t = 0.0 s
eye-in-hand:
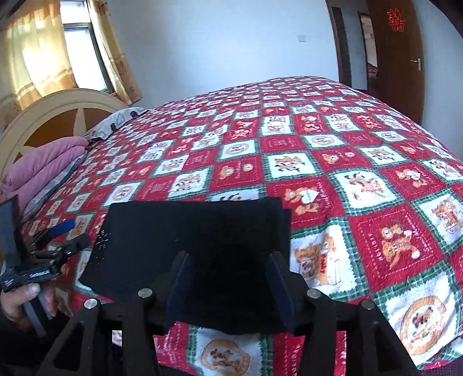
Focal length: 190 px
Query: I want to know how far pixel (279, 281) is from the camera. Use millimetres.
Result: 82 mm.
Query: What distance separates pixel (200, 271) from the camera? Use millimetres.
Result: I'd estimate 188 mm.
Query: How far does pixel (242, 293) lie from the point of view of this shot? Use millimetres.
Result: About 162 mm from the camera.
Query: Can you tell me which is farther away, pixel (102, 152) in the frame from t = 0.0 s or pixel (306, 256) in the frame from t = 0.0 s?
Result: Pixel (102, 152) in the frame from t = 0.0 s is the farther one.
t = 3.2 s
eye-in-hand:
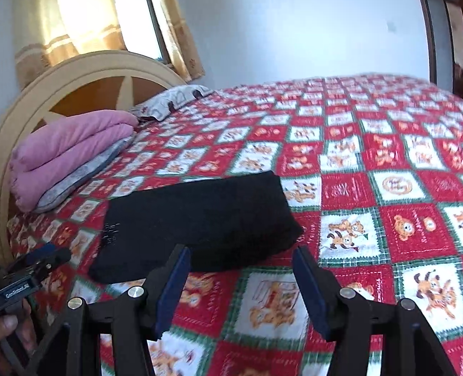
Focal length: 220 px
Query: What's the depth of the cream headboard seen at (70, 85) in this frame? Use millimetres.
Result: It's about 818 mm away.
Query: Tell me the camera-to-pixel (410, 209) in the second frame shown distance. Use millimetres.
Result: Somewhere near 224 mm.
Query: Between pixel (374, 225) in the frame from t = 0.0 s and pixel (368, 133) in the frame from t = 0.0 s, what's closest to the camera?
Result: Pretty sure it's pixel (374, 225) in the frame from t = 0.0 s.
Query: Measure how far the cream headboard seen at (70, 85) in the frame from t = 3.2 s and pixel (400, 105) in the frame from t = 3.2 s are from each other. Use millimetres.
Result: About 1470 mm, straight-line.
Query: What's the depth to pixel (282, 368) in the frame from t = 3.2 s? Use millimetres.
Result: Depth: 139 mm.
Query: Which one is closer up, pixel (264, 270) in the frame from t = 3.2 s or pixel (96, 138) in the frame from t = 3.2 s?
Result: I'd say pixel (264, 270) in the frame from t = 3.2 s.
